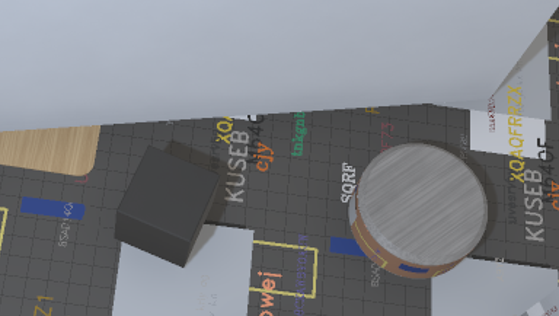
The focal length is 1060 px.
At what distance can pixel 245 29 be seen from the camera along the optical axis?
631 millimetres

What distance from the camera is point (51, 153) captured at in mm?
699

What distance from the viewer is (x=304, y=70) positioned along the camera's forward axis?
27.16 inches

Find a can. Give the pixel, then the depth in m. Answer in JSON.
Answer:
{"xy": [418, 210], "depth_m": 0.689}

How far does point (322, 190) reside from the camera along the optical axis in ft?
2.37

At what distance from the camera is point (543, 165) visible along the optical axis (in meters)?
0.76

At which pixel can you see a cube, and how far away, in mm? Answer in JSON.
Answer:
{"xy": [165, 206], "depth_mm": 645}
